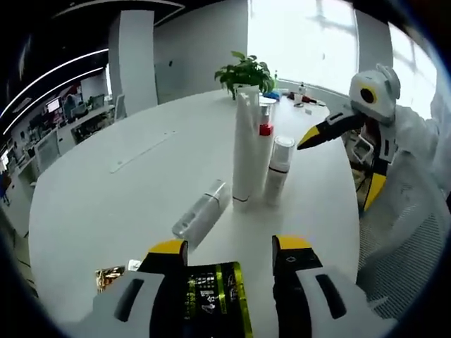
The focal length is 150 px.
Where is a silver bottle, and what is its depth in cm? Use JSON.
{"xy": [199, 215], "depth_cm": 20.5}
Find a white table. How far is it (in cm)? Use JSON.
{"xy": [106, 191], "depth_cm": 26.9}
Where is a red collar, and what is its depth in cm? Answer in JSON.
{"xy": [264, 134], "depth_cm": 19.9}
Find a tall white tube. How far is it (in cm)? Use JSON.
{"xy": [242, 151], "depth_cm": 16.7}
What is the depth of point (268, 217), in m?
0.230
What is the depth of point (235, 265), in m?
0.166
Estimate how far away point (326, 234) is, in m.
0.192
